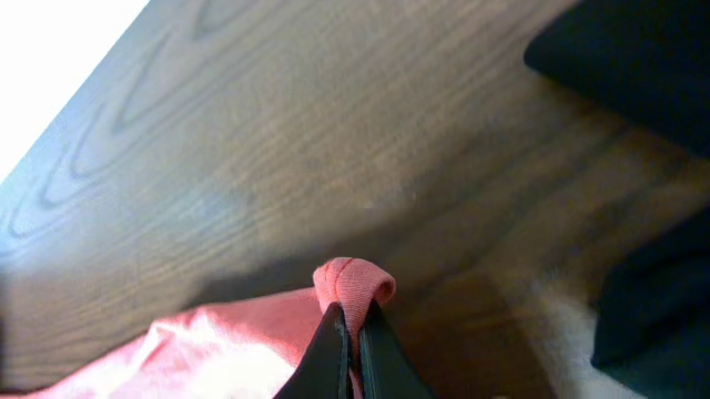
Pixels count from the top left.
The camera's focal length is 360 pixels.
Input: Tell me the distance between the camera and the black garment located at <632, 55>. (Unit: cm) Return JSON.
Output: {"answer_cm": 11.2}
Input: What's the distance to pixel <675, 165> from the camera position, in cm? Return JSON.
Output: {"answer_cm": 11.5}
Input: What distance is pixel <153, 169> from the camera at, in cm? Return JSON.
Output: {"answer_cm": 29.8}
